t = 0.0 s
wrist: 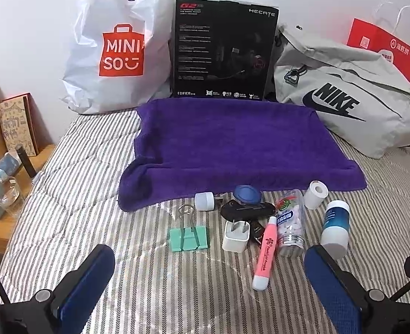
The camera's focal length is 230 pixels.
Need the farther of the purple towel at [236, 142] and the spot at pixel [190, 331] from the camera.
the purple towel at [236, 142]

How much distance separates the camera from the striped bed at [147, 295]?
20.2 centimeters

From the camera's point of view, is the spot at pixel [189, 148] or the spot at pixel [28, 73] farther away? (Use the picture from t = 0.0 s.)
the spot at pixel [28, 73]

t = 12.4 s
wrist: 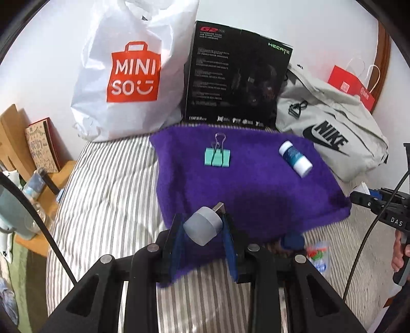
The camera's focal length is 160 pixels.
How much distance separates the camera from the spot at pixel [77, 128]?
24.2 centimeters

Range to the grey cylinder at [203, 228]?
10.6 centimeters

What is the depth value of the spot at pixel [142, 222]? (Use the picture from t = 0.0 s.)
27.1 centimeters

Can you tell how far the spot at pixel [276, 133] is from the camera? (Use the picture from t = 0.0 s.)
42.1 centimeters

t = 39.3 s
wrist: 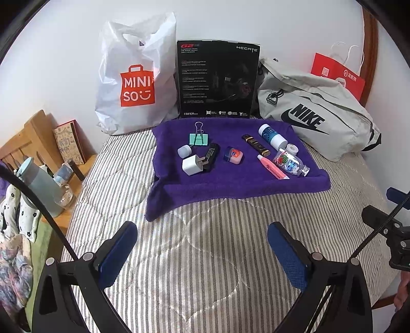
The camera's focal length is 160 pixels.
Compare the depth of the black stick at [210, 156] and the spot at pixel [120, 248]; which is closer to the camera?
the spot at pixel [120, 248]

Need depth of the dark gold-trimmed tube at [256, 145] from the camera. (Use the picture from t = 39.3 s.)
34.2 centimeters

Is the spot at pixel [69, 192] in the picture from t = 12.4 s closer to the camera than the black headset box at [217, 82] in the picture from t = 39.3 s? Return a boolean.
true

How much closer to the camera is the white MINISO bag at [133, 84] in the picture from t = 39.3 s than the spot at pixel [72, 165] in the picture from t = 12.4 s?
16.2 centimeters

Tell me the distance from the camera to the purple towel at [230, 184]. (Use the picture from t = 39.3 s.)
24.6 centimeters

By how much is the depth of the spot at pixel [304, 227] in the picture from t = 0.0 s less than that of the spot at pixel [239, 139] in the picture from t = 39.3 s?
12.4 centimeters

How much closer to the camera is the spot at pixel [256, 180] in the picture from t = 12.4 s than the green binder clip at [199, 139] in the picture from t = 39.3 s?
9.5 centimeters

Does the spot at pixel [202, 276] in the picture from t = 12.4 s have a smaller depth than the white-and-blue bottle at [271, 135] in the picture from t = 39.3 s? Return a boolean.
true

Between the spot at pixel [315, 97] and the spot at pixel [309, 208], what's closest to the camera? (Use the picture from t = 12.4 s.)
the spot at pixel [309, 208]

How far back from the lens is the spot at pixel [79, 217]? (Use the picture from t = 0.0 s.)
26.9 centimeters

